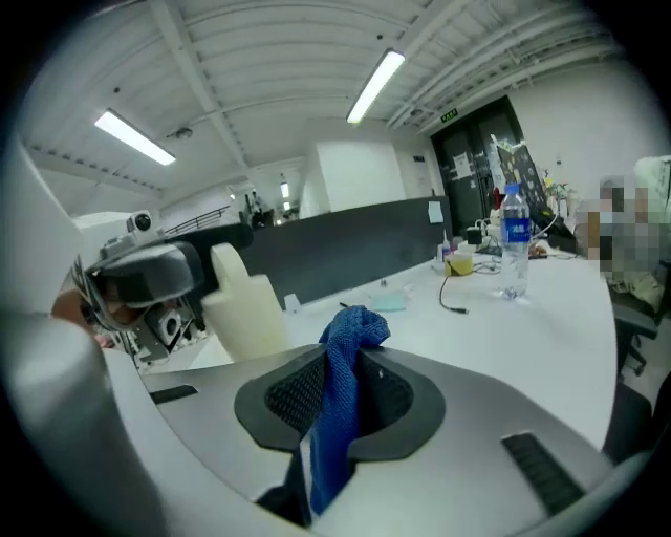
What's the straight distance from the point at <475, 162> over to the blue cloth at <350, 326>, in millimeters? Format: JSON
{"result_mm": 3588}
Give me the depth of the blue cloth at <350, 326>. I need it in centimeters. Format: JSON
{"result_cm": 9.7}
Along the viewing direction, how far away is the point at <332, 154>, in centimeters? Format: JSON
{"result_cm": 211.1}
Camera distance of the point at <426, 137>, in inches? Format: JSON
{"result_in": 98.6}
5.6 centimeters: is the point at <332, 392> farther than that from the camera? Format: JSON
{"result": true}
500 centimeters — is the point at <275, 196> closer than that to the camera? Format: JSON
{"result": true}
